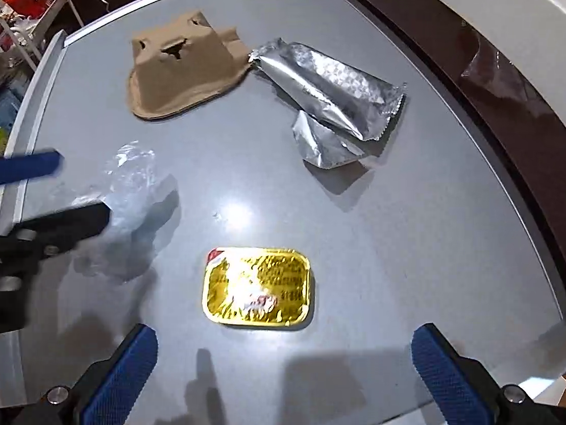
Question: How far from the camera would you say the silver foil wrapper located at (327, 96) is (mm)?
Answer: 175 mm

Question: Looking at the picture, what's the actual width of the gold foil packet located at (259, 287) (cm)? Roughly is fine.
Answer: 5 cm

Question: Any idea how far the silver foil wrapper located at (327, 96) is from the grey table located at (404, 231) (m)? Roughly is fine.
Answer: 0.09 m

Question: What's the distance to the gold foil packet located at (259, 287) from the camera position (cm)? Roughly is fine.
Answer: 14 cm

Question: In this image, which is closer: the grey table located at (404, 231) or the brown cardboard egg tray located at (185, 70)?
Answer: The grey table

